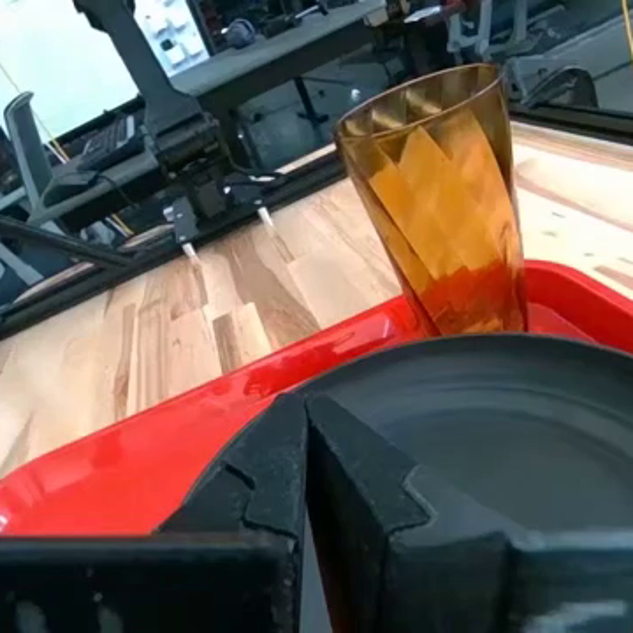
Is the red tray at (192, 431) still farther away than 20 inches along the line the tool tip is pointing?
No.
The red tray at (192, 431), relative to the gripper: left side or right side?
Left.
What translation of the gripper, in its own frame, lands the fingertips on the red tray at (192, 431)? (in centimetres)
Move 5.4 centimetres to the left, 16.7 centimetres down and 26.1 centimetres forward.
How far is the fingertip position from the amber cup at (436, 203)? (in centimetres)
I'd put it at 22.1 centimetres.
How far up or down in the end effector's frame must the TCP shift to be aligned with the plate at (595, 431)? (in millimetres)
For the arm to point straight at the plate at (595, 431), its up/down shift in the gripper's frame is 90 millimetres down.
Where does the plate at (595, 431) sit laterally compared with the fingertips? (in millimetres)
Should be 151 millimetres to the right.
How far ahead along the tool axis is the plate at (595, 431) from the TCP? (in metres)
Looks like 0.137 metres.
